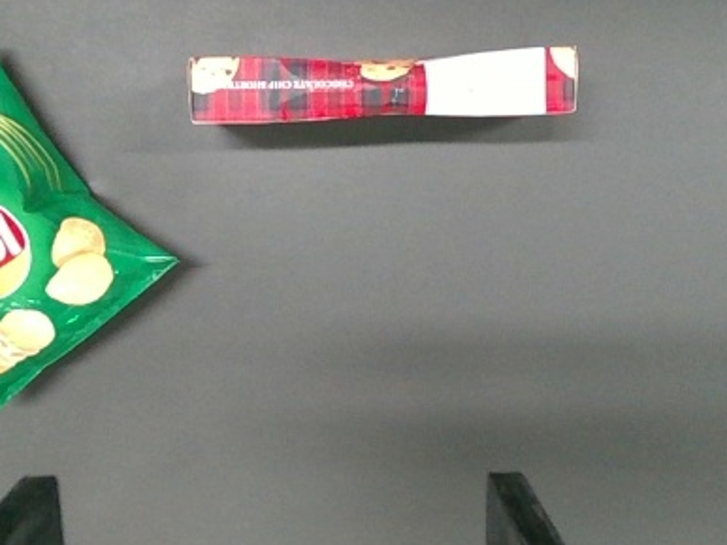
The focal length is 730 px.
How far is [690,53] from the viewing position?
52.0cm

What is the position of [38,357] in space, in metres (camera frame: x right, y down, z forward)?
(-0.223, 0.058, 0.492)

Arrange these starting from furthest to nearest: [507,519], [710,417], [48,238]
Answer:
[710,417]
[48,238]
[507,519]

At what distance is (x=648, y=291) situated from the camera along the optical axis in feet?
1.802

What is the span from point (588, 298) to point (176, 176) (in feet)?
1.028

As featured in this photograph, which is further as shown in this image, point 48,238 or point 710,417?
point 710,417

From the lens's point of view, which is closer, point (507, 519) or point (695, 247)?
point (507, 519)

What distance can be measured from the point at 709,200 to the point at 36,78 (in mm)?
488

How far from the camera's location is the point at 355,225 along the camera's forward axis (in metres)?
0.527

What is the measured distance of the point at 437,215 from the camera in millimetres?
529

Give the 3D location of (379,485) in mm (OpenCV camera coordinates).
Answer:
(11, 162, 566)

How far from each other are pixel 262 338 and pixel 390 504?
163 mm

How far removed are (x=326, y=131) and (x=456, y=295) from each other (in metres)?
0.152

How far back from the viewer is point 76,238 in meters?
0.476

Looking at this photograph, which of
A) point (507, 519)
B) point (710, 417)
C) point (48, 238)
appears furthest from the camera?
point (710, 417)

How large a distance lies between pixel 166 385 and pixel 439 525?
235mm

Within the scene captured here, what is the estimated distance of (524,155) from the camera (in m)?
0.525

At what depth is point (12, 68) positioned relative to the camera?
19.31 inches

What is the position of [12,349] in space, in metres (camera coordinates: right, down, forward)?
(-0.237, 0.052, 0.480)

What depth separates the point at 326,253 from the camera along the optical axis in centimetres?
53.0

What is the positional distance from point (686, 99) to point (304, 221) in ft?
0.936

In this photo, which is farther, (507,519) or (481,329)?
(481,329)

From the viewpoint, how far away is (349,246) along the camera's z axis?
20.85 inches
